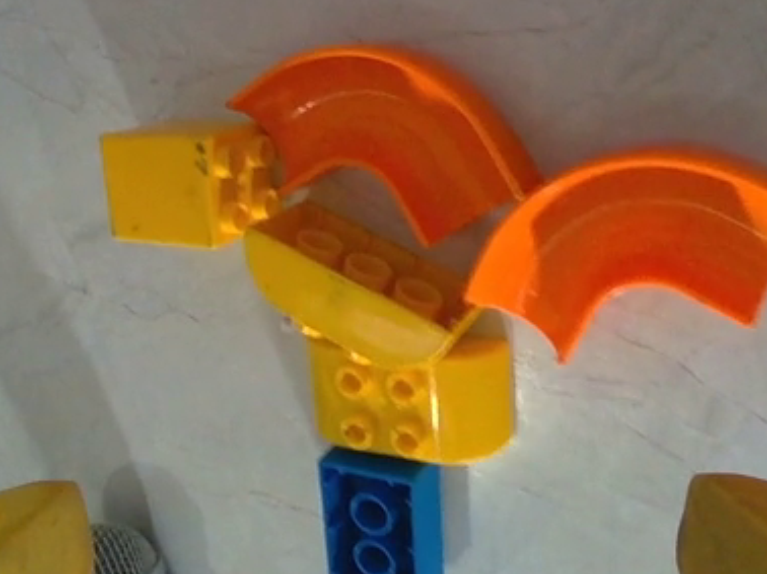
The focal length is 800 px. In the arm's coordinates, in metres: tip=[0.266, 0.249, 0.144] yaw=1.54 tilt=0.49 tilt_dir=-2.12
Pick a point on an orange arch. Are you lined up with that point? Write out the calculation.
Orange arch: pixel (701, 224)
Spot straight below the gripper: (580, 263)
Offset right in the picture ≈ 0.027 m
Offset up in the picture ≈ 0.012 m
Picture right, in the arm's axes = (cos(yaw), sin(yaw)) = (cos(1.54), sin(1.54)) = (0.031, 1.000)
Picture up, in the arm's axes = (-sin(yaw), cos(yaw)) = (-1.000, 0.031)
Move = offset right · picture right + offset up · picture up = 0.027 · (0.031, 1.000) + 0.012 · (-1.000, 0.031) = (-0.011, 0.027) m
Goal = tip + move = (0.266, 0.249) + (-0.011, 0.027) = (0.255, 0.276) m
Distance to move = √((-0.011)² + 0.027²) = 0.029 m
Lined up (within 0.02 m)? 0.029 ≥ 0.02, so no
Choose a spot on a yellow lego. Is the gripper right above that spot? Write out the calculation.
Yellow lego: pixel (187, 183)
Spot straight below the gripper: (580, 263)
Offset right in the picture ≈ -0.105 m
Offset up in the picture ≈ 0.017 m
Picture right, in the arm's axes = (cos(yaw), sin(yaw)) = (cos(1.54), sin(1.54)) = (0.031, 1.000)
Picture up, in the arm's axes = (-sin(yaw), cos(yaw)) = (-1.000, 0.031)
Move = offset right · picture right + offset up · picture up = -0.105 · (0.031, 1.000) + 0.017 · (-1.000, 0.031) = (-0.020, -0.104) m
Goal = tip + move = (0.266, 0.249) + (-0.020, -0.104) = (0.246, 0.145) m
Distance to move = √((-0.020)² + (-0.104)²) = 0.106 m
Lined up (within 0.02 m)? 0.106 ≥ 0.02, so no
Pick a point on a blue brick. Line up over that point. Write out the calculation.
Blue brick: pixel (382, 504)
Spot straight below the gripper: (580, 263)
Offset right in the picture ≈ -0.053 m
Offset up in the picture ≈ -0.078 m
Picture right, in the arm's axes = (cos(yaw), sin(yaw)) = (cos(1.54), sin(1.54)) = (0.031, 1.000)
Picture up, in the arm's axes = (-sin(yaw), cos(yaw)) = (-1.000, 0.031)
Move = offset right · picture right + offset up · picture up = -0.053 · (0.031, 1.000) + (-0.078) · (-1.000, 0.031) = (0.076, -0.055) m
Goal = tip + move = (0.266, 0.249) + (0.076, -0.055) = (0.342, 0.194) m
Distance to move = √(0.076² + (-0.055)²) = 0.094 m
Already lined up (within 0.02 m)? 0.094 ≥ 0.02, so no
